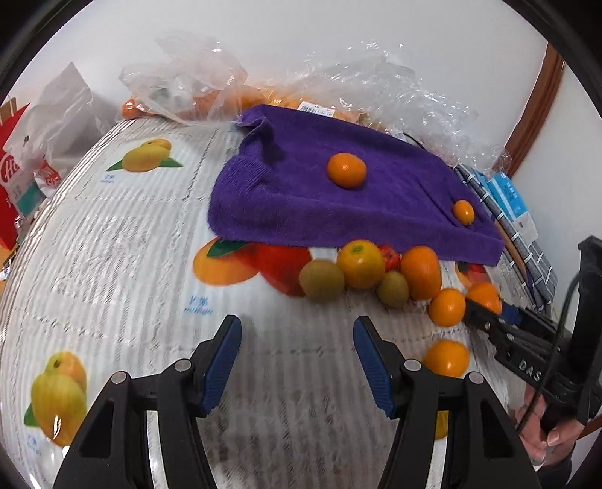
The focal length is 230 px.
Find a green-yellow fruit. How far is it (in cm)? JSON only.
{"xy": [320, 277], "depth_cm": 13.6}
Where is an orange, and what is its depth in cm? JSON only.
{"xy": [448, 306], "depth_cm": 14.4}
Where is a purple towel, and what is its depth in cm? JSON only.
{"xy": [274, 194], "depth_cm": 13.9}
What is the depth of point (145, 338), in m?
0.104
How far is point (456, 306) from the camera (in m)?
0.143
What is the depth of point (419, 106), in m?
0.360
